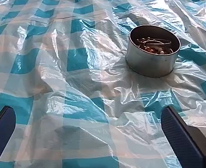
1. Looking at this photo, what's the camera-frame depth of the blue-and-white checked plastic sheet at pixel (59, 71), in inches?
About 11.5 in.
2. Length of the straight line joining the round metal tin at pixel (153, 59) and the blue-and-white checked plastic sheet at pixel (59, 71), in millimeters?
About 155 mm.
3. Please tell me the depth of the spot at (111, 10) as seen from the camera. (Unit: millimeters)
About 464 mm.
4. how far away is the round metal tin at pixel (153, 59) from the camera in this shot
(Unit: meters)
About 0.284 m.
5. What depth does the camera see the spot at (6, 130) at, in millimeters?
About 97 mm.
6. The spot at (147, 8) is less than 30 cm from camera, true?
Nope.
